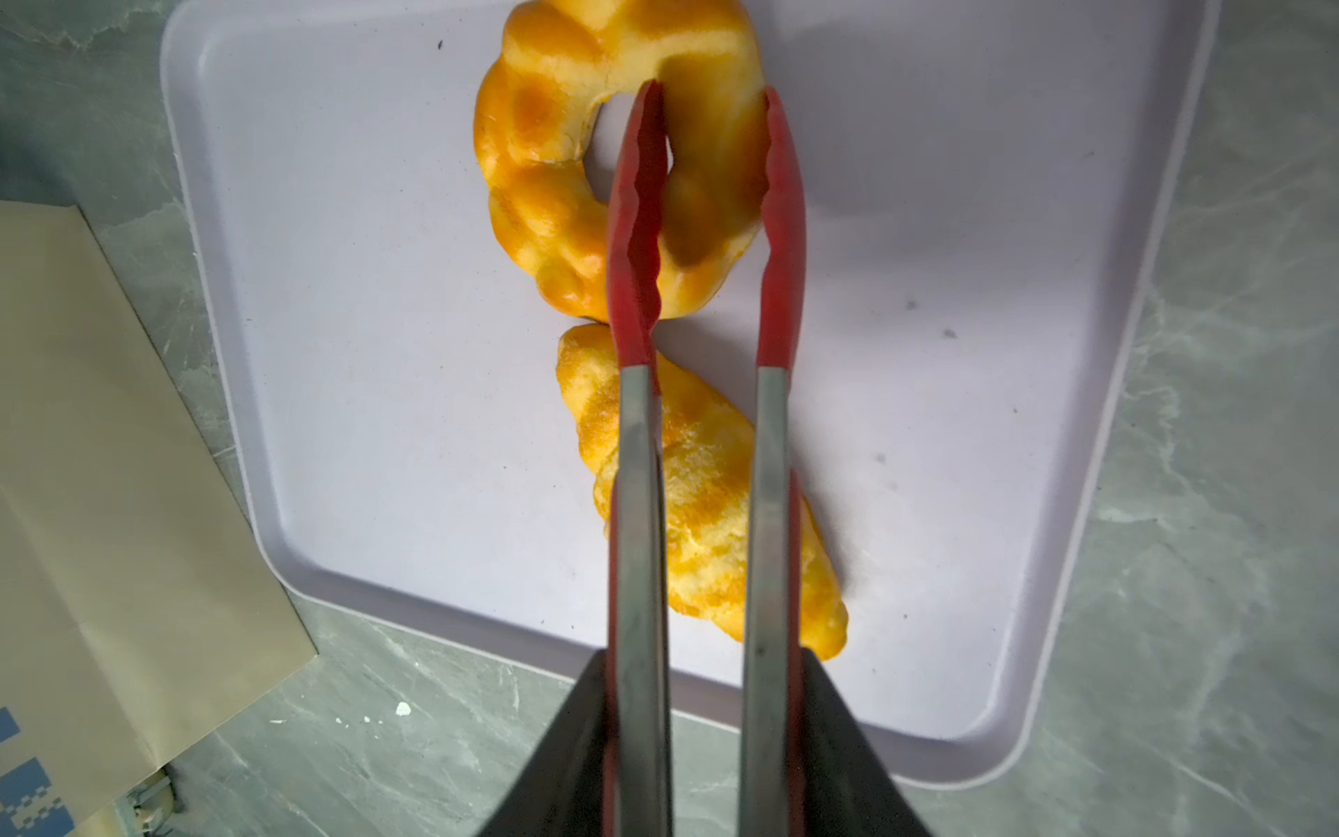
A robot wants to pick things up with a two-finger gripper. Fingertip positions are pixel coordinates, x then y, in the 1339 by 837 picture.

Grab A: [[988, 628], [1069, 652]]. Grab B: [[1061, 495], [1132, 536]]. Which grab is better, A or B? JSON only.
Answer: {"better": "A", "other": "off_balance"}

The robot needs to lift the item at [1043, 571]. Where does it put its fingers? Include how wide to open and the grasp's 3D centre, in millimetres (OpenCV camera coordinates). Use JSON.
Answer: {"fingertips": [[1003, 531], [1104, 573]], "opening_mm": 33, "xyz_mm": [118, 47, 158]}

